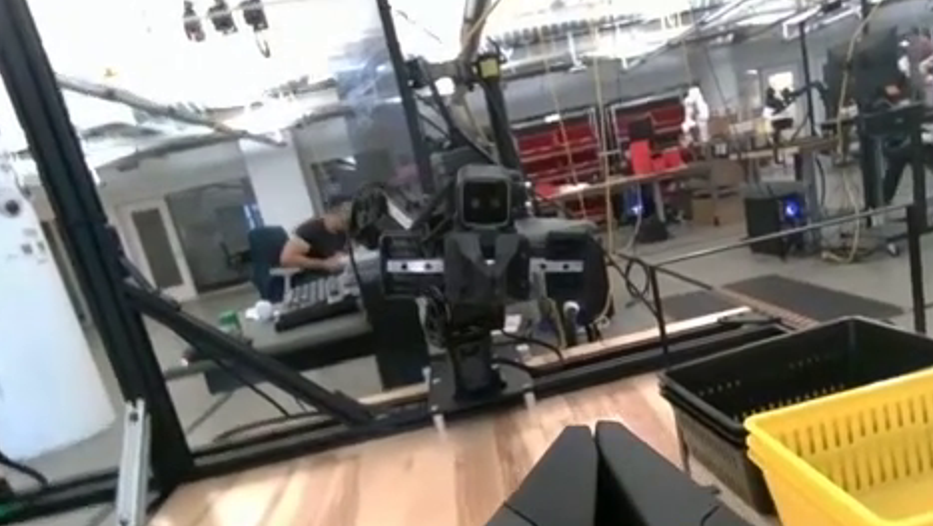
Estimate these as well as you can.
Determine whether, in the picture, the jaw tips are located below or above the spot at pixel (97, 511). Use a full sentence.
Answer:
The jaw tips appear above the spot at pixel (97, 511) in the picture.
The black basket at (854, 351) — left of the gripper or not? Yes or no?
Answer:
No.
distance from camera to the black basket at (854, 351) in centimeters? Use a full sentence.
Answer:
The black basket at (854, 351) is at a depth of 45.8 cm.
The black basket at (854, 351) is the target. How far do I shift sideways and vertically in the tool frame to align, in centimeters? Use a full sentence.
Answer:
It's 22.1 cm to the right and 11.0 cm down in the gripper's frame.
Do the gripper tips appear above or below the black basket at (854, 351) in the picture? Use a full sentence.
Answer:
In the picture, the gripper tips are below the black basket at (854, 351).
